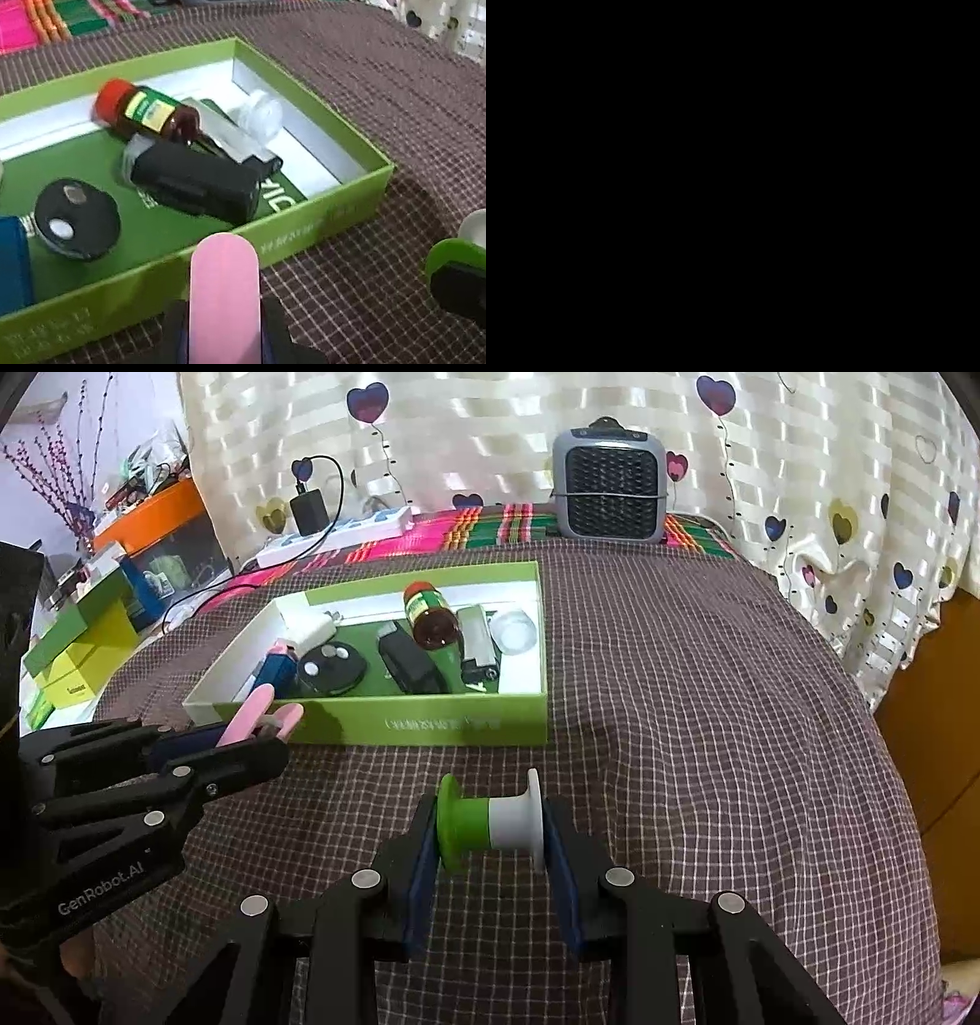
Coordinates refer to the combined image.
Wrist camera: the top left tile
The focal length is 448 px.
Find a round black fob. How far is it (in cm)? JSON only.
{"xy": [75, 219], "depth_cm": 19.1}
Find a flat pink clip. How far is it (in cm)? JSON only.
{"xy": [224, 328], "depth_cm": 10.4}
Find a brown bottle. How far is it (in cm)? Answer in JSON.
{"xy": [148, 113], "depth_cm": 22.9}
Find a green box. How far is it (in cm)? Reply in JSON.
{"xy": [315, 222], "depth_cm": 19.5}
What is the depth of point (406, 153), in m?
0.27
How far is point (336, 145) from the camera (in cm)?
23.6
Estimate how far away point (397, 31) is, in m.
0.42
